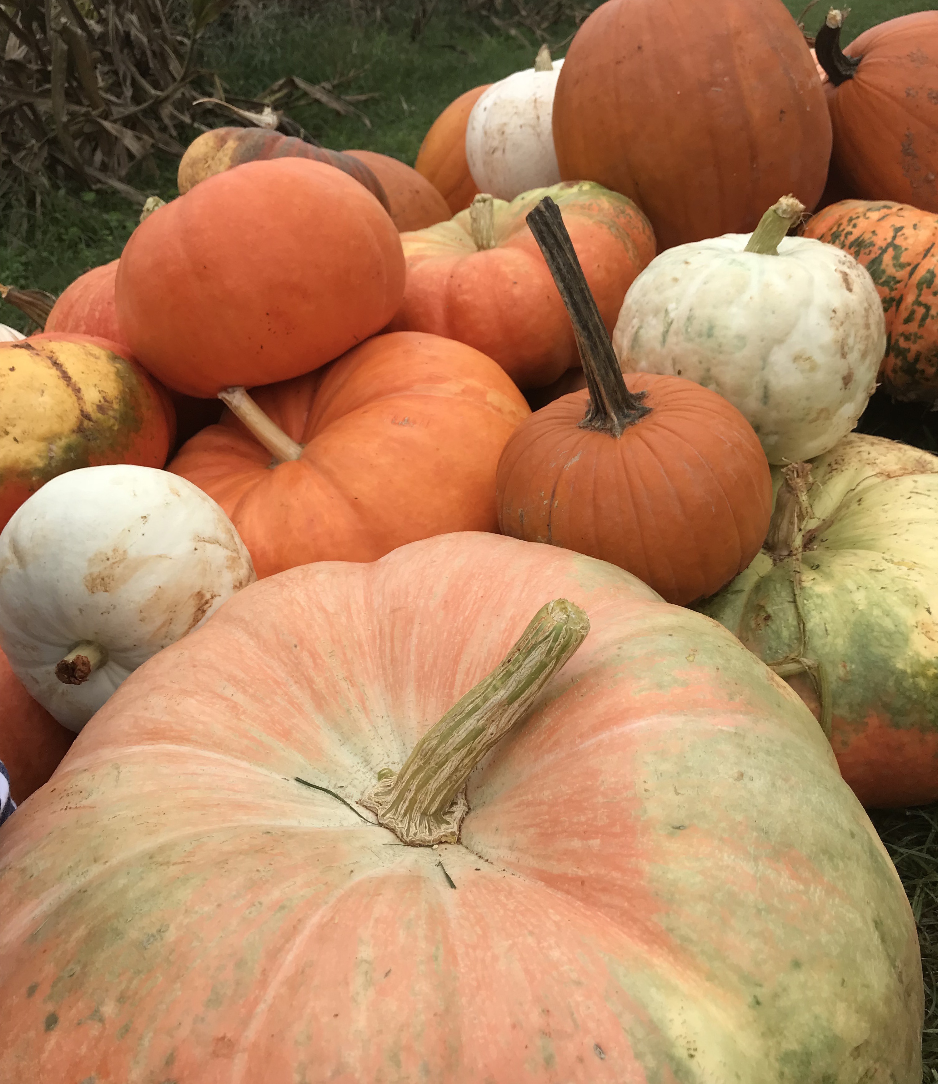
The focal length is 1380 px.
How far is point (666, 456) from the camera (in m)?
0.822
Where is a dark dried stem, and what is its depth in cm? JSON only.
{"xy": [586, 329], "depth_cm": 82.8}
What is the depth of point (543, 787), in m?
0.633
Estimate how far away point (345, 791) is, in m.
0.658
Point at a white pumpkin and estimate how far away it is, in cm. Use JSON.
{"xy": [761, 331], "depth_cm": 90.6}
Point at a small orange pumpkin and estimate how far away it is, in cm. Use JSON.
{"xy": [634, 463], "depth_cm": 82.4}
